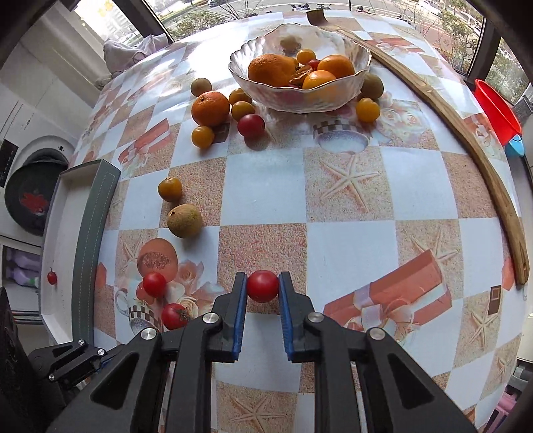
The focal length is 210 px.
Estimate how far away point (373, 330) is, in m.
0.07
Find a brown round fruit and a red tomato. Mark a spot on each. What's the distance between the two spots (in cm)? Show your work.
Brown round fruit: at (184, 220), depth ≈ 14.3 cm
Red tomato: at (262, 284), depth ≈ 11.1 cm
Offset across the image ≈ 6.8 cm
Depth offset = 14.3 − 11.1 = 3.2 cm
Total distance = √(offset across the image² + depth offset²) = √(6.8² + 3.2²) = 7.5 cm
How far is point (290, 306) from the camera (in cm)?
8.8
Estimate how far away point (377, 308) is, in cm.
11.4
